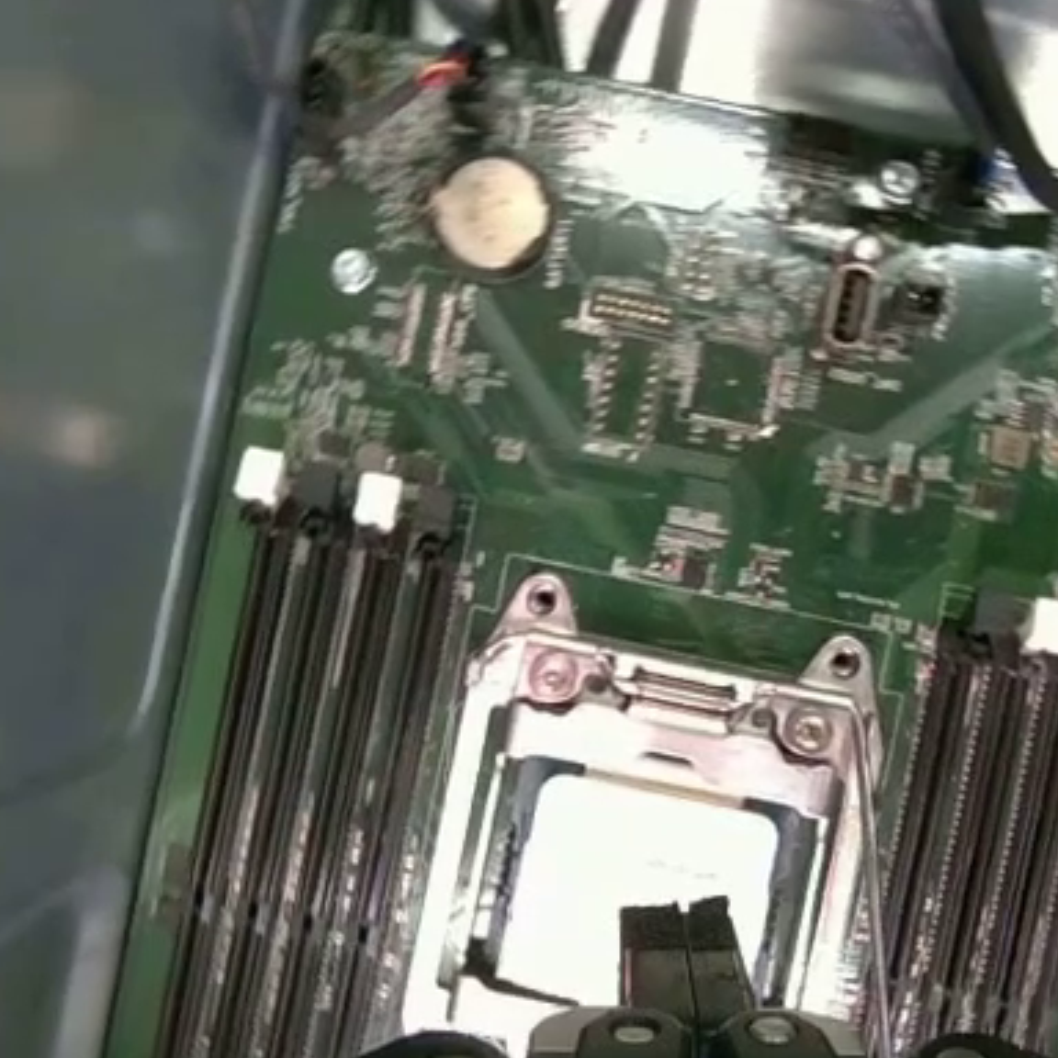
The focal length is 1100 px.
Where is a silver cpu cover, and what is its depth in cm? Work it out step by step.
Position in the image: (626, 775)
Endpoints: (445, 798), (856, 876)
Apparent span = sqrt((856 - 445)^2 + (876 - 798)^2) = 418 px
Actual span ≈ 7.5 cm
Depth = focal length * actual span / apparent span = 1100 * 7.5 / 418 = 19.7 cm
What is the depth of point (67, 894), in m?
0.180
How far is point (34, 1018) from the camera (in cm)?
18.2
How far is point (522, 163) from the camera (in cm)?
19.5
